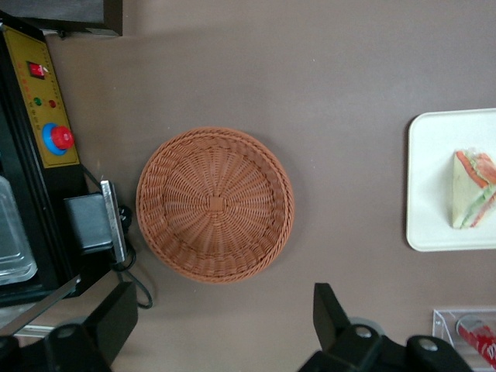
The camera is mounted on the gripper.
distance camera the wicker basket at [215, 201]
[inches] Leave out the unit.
23.0
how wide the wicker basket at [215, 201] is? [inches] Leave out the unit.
11.3
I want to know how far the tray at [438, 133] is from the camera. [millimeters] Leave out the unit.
552
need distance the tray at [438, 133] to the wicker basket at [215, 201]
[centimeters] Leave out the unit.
43.5
